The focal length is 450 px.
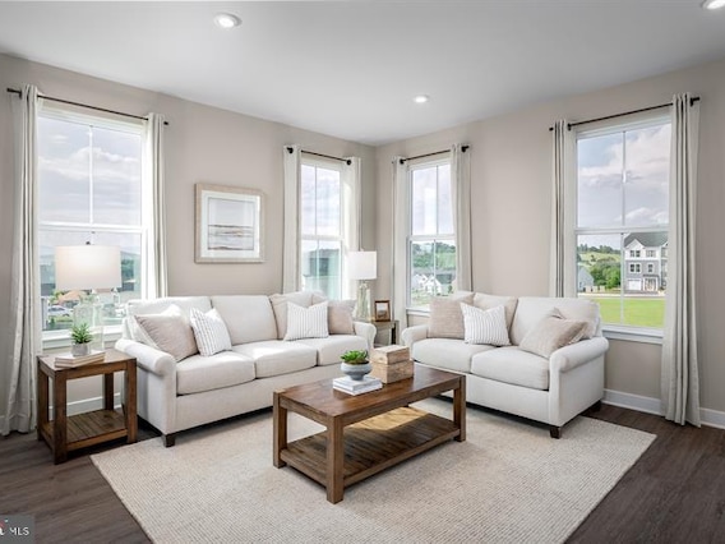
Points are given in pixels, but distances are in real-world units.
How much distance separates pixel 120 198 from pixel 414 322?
141 inches

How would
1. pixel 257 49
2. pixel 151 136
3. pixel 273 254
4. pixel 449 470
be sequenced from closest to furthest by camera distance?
pixel 449 470, pixel 257 49, pixel 151 136, pixel 273 254

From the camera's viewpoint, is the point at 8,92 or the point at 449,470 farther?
the point at 8,92

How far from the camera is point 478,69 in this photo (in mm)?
3718

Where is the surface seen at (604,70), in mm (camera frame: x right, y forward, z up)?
(1998, 3764, 1663)

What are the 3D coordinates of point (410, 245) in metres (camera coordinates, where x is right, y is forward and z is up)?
(0.63, 5.94, 0.34)

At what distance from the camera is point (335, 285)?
5846 mm

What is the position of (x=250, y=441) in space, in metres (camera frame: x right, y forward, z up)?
(-0.80, 3.21, -1.21)

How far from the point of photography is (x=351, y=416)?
8.22 ft

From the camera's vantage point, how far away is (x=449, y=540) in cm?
210

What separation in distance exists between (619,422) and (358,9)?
3.64 metres

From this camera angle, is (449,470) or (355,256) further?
(355,256)

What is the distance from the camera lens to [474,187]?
5156 mm

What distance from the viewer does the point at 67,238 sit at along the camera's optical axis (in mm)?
3746

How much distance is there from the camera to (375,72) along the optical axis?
3753 millimetres

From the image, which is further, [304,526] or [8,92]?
[8,92]

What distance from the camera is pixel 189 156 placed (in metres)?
4.38

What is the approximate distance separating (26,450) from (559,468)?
3539 mm

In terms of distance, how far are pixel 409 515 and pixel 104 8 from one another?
3438 millimetres

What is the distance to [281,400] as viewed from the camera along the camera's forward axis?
278cm

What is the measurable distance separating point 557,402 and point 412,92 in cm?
294

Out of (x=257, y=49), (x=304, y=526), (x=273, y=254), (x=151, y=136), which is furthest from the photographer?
(x=273, y=254)

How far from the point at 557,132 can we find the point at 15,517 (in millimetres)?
4955
